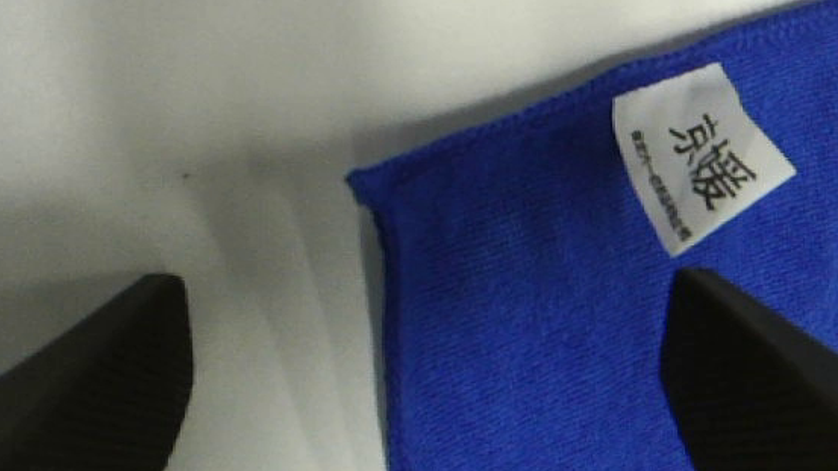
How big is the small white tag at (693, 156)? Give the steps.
Actual size ≈ 3.1 cm
Edge pixels: (646, 88), (735, 216)
Apparent size = √((735 - 646)² + (216 - 88)²) = 156 px
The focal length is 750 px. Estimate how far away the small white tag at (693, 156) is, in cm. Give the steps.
Distance = focal length × actual size / apparent size = 750 × 3.1 / 156 = 14.9 cm
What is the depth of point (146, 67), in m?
0.12
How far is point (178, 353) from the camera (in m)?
0.11
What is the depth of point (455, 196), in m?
0.14
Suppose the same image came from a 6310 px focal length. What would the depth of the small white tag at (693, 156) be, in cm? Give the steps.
Distance = focal length × actual size / apparent size = 6310 × 3.1 / 156 = 125.4 cm
